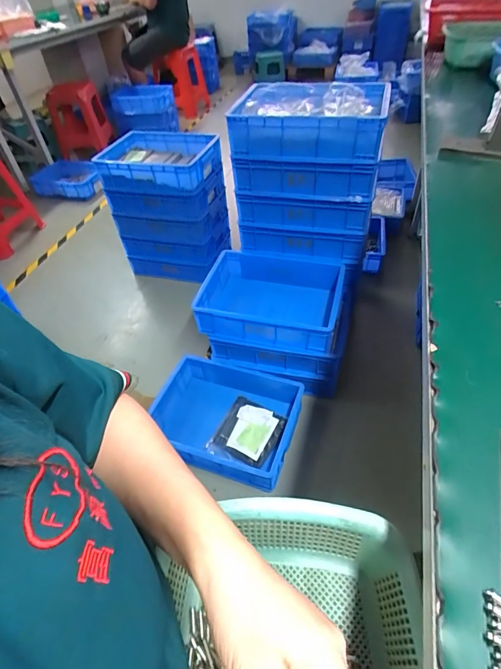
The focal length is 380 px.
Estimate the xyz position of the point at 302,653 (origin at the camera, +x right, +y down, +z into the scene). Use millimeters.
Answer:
(25, 154, 183)

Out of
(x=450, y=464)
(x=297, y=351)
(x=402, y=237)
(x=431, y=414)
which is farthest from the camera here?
(x=402, y=237)

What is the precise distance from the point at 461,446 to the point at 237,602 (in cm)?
20.0

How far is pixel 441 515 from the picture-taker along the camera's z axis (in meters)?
0.258

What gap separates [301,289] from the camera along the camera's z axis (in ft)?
4.111

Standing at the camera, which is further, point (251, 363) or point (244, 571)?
point (251, 363)

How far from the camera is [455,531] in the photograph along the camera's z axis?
0.251 meters

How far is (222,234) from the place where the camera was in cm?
163.5

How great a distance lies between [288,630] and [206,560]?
0.057 metres

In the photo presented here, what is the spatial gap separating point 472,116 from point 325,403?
811mm

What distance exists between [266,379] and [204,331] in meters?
0.240

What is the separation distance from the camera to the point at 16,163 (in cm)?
218.4

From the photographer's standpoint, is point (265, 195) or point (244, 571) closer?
point (244, 571)

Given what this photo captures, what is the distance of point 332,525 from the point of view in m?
0.339

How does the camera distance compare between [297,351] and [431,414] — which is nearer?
[431,414]

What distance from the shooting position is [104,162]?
4.430 ft

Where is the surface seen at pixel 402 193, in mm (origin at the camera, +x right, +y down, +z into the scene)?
(698, -645, 1730)

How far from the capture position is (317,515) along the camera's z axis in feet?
1.118

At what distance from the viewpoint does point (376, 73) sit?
2.182 meters

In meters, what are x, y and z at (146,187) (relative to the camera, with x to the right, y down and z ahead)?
(-0.376, -0.529, 1.364)

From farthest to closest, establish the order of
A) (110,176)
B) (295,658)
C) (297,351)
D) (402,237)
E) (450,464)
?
(402,237)
(110,176)
(297,351)
(450,464)
(295,658)

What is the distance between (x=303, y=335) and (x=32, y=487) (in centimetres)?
90.0

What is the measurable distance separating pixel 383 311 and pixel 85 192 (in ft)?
5.905
